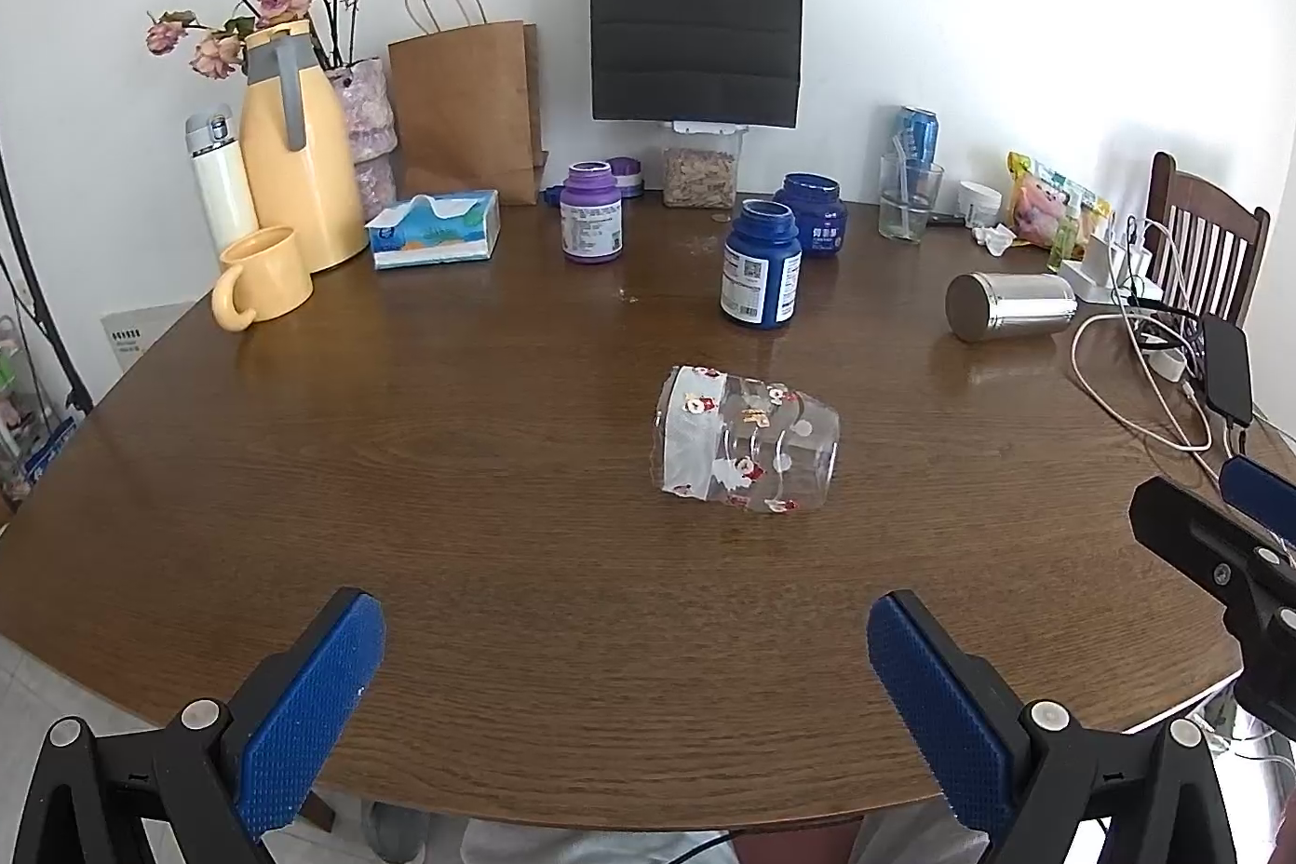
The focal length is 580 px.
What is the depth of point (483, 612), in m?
0.27
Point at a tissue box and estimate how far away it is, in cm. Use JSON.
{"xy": [453, 227], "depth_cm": 55.9}
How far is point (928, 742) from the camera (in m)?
0.07
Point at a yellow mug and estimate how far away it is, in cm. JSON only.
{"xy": [263, 281], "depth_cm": 49.0}
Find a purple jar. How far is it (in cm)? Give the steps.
Position in the image: (588, 197)
Edges: (560, 211), (621, 211)
Size in the image = 621 − 560 = 61 px
True size ≈ 6.1 cm
Depth = focal length × true size ÷ size in the image = 580 × 6.1 ÷ 61 = 58.0 cm
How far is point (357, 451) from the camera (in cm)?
35.8
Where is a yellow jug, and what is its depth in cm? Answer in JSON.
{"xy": [293, 134], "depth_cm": 47.9}
